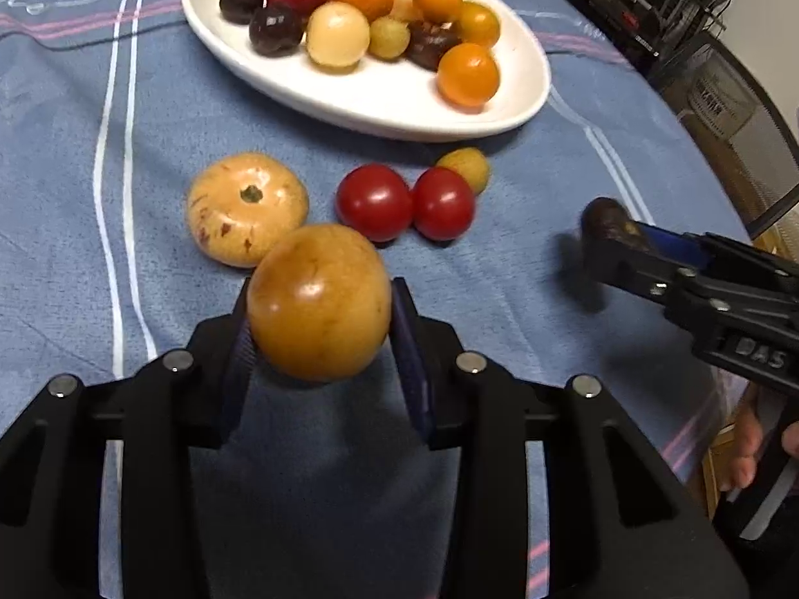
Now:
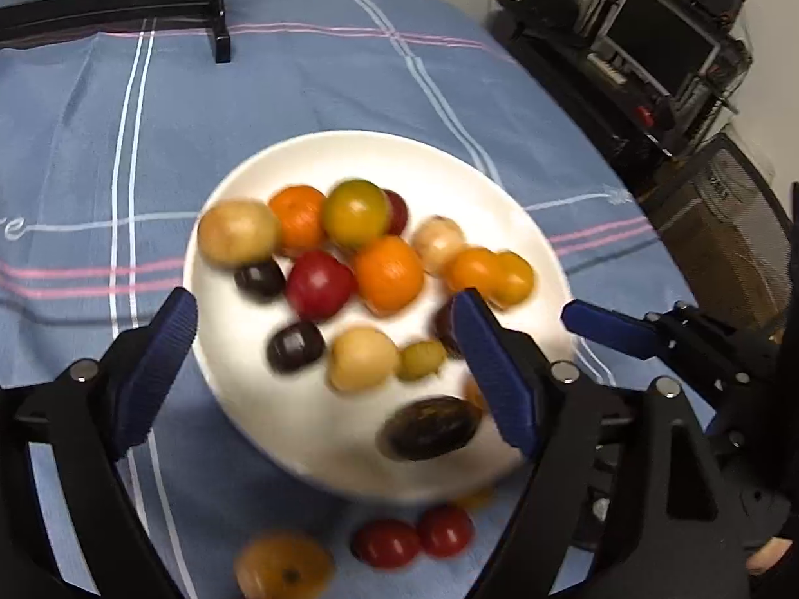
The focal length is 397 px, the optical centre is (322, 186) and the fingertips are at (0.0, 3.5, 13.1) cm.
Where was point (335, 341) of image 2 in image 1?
[310, 17]
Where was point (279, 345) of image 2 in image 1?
[259, 23]
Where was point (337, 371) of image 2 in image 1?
[313, 41]
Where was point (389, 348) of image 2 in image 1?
[359, 18]
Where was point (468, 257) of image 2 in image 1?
out of view
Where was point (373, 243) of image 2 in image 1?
out of view
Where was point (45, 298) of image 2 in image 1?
[57, 36]
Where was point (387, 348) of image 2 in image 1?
[357, 19]
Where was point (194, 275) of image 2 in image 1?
[188, 2]
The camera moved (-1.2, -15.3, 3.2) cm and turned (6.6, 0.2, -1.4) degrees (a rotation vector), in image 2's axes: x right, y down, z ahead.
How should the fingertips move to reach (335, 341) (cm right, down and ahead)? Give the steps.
Same point in image 1: (310, 17)
Lens distortion: too large to triangulate
Depth by eye ~ 19.0 cm
Right of the camera ~ 0.7 cm
Down from the camera ~ 7.9 cm
Offset = (right, down, depth) - fingertips = (0.7, 7.9, 19.0) - (0.0, 3.5, 13.1) = (0.7, 4.4, 5.9) cm
Between the fingers? no
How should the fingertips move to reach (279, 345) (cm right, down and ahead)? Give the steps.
Same point in image 1: (259, 23)
Lens distortion: too large to triangulate
Depth by eye ~ 18.8 cm
Right of the camera ~ -2.2 cm
Down from the camera ~ 8.1 cm
Offset = (right, down, depth) - fingertips = (-2.2, 8.1, 18.8) - (0.0, 3.5, 13.1) = (-2.2, 4.6, 5.7) cm
Between the fingers? no
